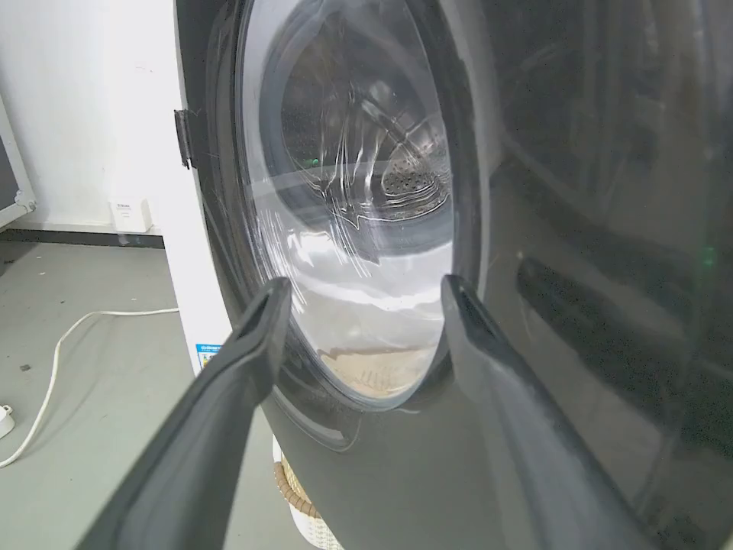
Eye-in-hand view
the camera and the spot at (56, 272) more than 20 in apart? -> yep
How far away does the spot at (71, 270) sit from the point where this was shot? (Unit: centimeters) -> The estimated depth of the spot at (71, 270) from the camera is 103.0 cm.
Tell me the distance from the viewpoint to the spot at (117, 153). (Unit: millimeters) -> The distance between the lens and the spot at (117, 153) is 995 mm.
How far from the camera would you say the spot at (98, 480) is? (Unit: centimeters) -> The distance from the camera to the spot at (98, 480) is 55.7 cm.
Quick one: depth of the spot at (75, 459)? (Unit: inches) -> The range from the camera to the spot at (75, 459) is 23.0 in.
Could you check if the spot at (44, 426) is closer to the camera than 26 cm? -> nope
